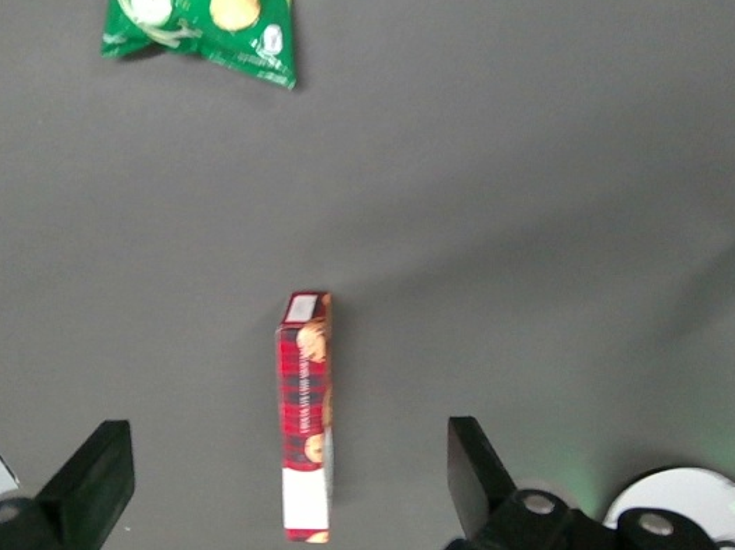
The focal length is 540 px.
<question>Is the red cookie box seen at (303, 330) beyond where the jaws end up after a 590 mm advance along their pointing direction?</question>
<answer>No</answer>
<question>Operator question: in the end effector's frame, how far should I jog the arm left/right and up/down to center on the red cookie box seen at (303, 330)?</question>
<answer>Left: 5 mm, then down: 72 mm</answer>
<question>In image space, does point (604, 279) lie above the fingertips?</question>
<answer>Yes</answer>
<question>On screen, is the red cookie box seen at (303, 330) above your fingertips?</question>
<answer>Yes</answer>
